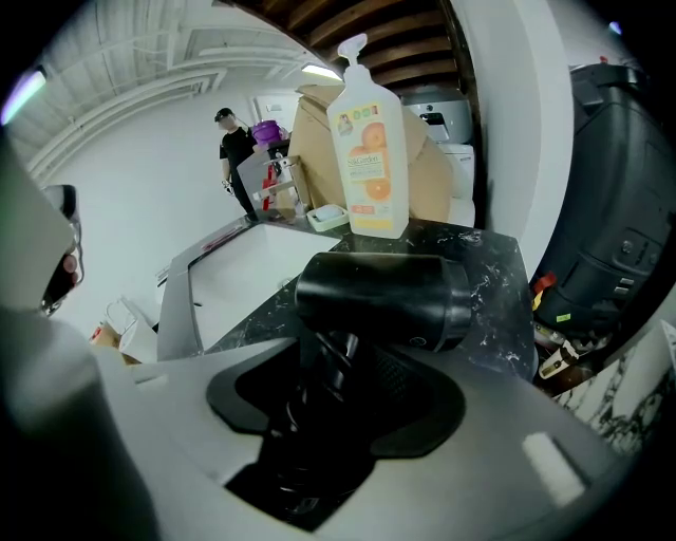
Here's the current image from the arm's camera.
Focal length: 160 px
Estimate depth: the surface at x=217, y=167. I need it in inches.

about 65.6 in

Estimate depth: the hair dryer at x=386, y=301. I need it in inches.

about 3.4 in

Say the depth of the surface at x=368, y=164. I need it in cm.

about 19.5 cm

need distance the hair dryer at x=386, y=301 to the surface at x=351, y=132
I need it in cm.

about 21.9 cm

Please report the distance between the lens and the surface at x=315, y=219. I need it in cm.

about 38.1 cm

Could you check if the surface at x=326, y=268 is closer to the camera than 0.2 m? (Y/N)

Y

